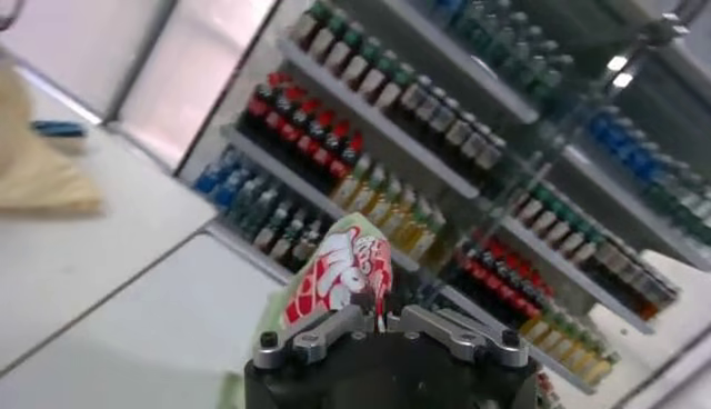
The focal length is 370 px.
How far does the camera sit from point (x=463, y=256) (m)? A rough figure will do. Around 1.30 m.
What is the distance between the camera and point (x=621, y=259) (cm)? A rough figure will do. 145 cm from the camera.
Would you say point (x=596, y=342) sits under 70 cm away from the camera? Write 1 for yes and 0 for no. 0
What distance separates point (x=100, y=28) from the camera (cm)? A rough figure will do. 179 cm.
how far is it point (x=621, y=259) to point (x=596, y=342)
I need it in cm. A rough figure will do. Approximately 37 cm.
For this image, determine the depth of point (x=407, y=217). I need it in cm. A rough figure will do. Maybe 143 cm.
